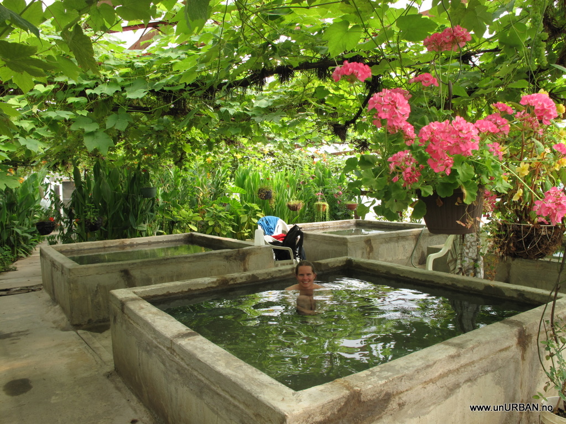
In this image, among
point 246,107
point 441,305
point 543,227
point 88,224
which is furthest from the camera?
point 88,224

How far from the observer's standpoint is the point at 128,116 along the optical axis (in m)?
3.78

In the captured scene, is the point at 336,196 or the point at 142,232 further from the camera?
the point at 336,196

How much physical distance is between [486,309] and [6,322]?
169 inches

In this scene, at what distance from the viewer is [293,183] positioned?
10.6 meters

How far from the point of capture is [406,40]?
2211mm

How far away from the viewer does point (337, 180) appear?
1095 cm

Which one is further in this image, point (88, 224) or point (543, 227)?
point (88, 224)

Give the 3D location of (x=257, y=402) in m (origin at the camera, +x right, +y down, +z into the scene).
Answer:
(-0.09, 0.67, 1.49)

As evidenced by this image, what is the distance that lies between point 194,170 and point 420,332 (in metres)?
7.07

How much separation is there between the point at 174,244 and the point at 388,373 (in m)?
5.43

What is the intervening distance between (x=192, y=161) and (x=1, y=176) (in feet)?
11.4

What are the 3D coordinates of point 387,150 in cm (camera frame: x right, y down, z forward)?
(50, -29, 204)

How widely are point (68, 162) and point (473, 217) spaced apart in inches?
318

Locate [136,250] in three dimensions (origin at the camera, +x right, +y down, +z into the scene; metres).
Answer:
(-2.09, 0.56, 6.04)

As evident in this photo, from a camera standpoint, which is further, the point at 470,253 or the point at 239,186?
the point at 239,186

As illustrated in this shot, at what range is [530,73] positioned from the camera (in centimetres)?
267

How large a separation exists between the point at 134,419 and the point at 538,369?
2242 mm

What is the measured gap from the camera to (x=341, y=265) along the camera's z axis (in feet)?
14.3

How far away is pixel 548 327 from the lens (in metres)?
2.29

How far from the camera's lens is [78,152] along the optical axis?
6.64 m

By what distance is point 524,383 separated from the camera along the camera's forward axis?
2207mm

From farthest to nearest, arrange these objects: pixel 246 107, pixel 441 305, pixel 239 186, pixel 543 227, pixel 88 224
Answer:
pixel 239 186
pixel 88 224
pixel 246 107
pixel 441 305
pixel 543 227
